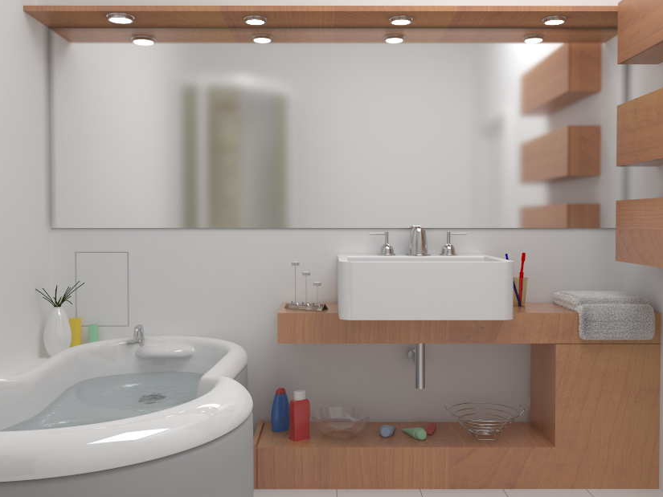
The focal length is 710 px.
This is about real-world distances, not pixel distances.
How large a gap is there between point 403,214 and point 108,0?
5.12 ft

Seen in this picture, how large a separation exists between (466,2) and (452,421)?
6.04ft

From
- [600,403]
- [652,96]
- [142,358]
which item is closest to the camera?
[652,96]

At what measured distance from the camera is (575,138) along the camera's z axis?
10.4 feet

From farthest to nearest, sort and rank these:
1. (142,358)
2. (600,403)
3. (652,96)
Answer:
(142,358)
(600,403)
(652,96)

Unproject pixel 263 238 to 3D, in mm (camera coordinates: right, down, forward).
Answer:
(-305, -43, 3184)

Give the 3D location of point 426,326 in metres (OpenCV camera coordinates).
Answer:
(0.38, 0.31, 2.84)

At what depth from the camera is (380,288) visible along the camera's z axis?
265cm

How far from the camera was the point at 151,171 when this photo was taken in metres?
3.16

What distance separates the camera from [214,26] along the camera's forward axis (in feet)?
10.2

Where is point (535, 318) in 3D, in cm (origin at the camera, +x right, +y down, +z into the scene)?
(81, 28, 284)

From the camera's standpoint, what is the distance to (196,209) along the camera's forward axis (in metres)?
3.17

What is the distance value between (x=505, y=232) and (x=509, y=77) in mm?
689

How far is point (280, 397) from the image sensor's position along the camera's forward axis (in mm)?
3069

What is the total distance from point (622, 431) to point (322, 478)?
3.98 feet

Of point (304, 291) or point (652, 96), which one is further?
point (304, 291)

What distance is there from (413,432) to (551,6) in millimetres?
1836

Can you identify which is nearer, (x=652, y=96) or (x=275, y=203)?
(x=652, y=96)

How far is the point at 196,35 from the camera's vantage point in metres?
3.14

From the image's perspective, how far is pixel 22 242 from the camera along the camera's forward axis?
2.88 meters

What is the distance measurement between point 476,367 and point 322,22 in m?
1.66

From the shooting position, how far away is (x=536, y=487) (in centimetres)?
287
